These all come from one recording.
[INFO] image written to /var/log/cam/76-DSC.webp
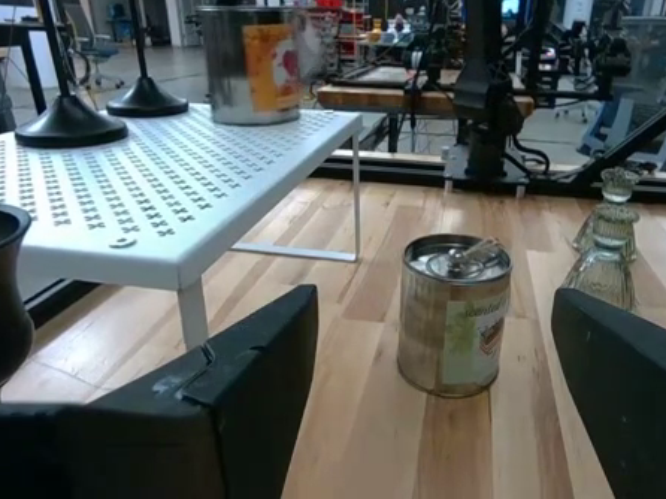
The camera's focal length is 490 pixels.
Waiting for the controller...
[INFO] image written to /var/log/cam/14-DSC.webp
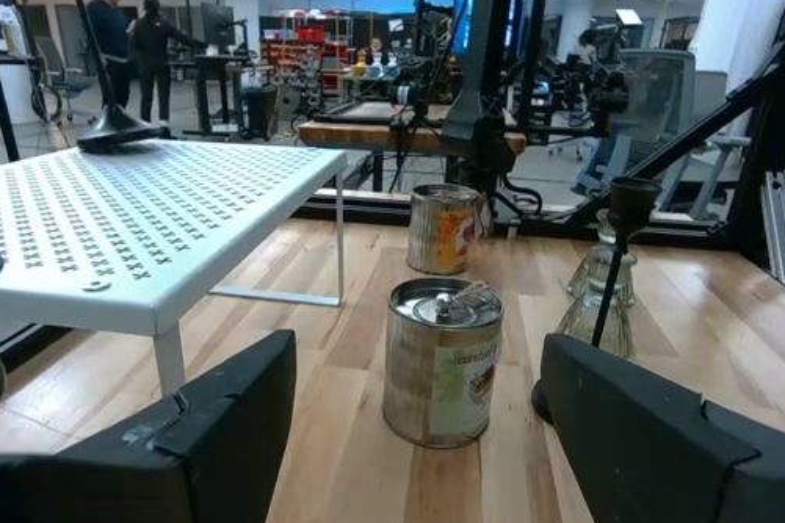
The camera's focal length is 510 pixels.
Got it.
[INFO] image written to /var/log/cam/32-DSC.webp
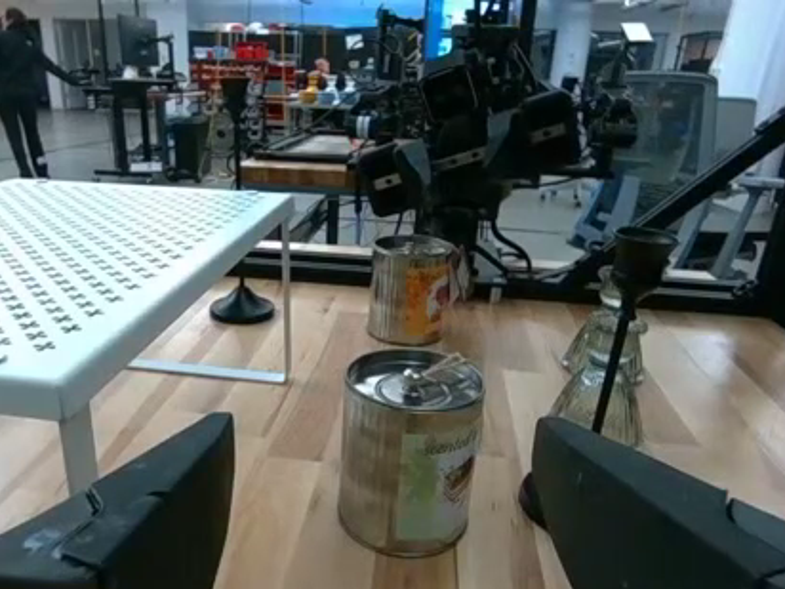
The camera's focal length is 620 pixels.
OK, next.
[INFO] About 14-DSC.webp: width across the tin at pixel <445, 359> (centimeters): 7.0
